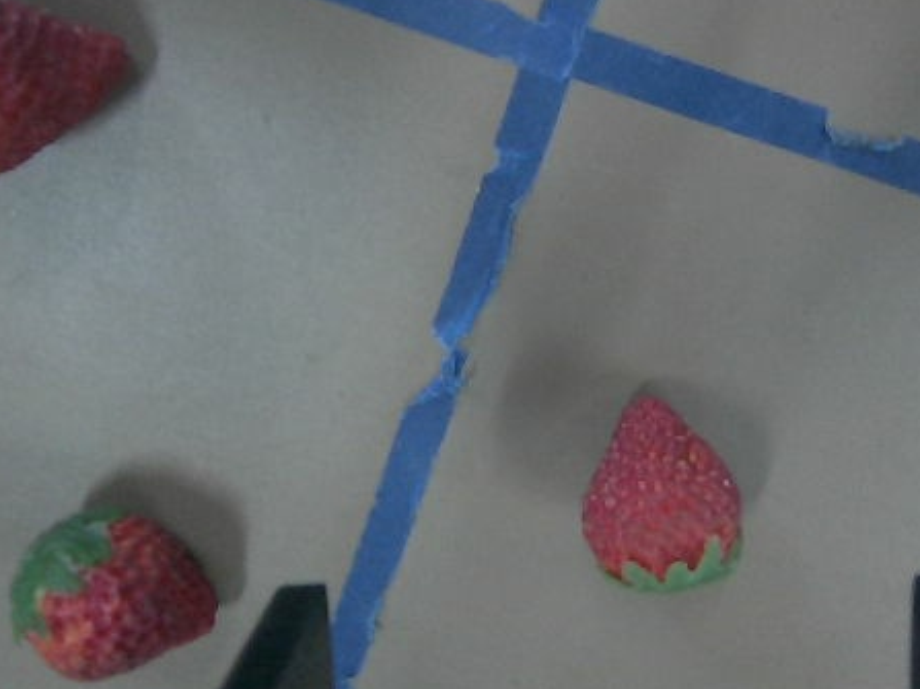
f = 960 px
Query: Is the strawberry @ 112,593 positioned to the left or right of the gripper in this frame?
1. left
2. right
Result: 1
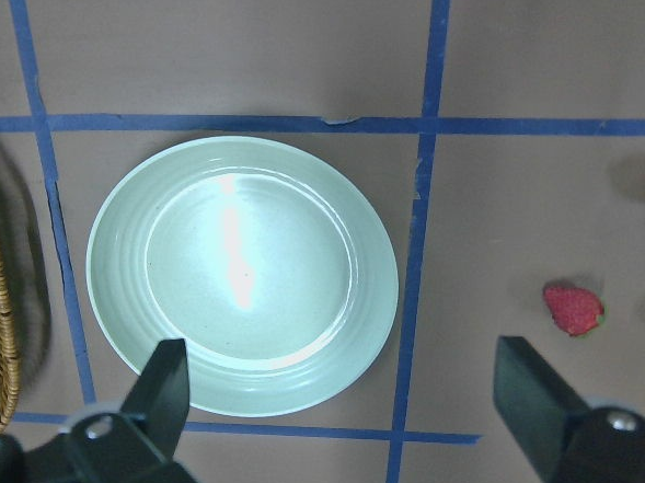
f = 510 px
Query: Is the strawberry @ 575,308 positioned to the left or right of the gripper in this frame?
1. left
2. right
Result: 2
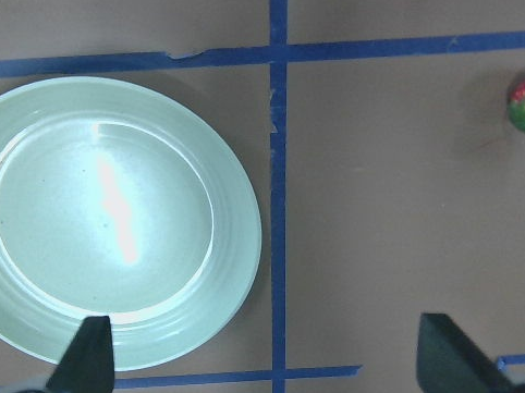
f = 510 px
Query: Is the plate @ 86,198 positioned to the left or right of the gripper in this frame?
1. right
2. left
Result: 2
